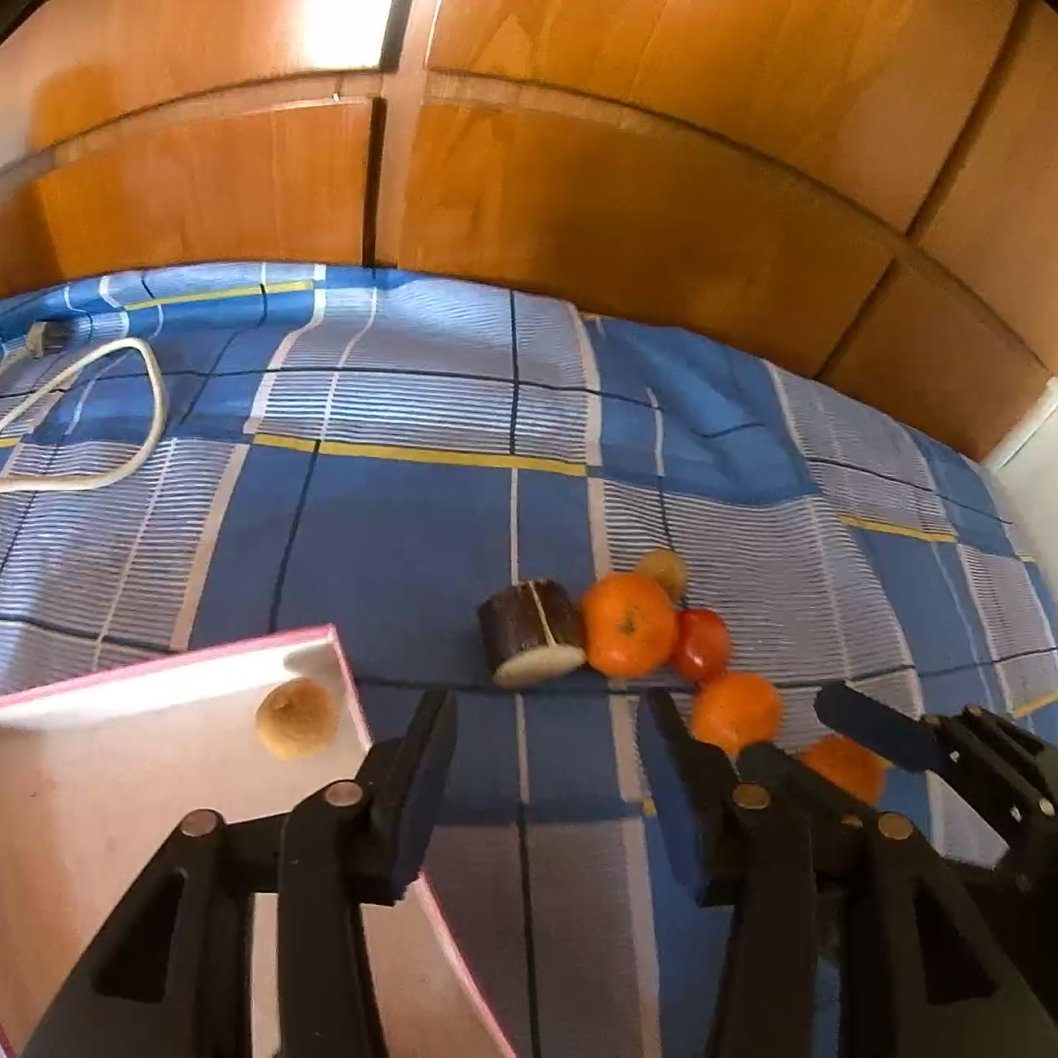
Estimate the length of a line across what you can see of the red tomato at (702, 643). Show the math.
True size ≈ 2.9 cm
Endpoints: (697, 682), (708, 609)
Size in pixels = √((708 - 697)² + (682 - 609)²) = 74 px
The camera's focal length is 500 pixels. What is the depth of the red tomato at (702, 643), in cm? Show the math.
Distance = focal length × true size / size in pixels = 500 × 2.9 / 74 = 19.6 cm
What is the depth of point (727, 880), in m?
0.06
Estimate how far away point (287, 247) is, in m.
0.25
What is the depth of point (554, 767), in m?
0.17
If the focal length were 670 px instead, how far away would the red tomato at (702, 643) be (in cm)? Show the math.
Distance = focal length × true size / size in pixels = 670 × 2.9 / 74 = 26.3 cm
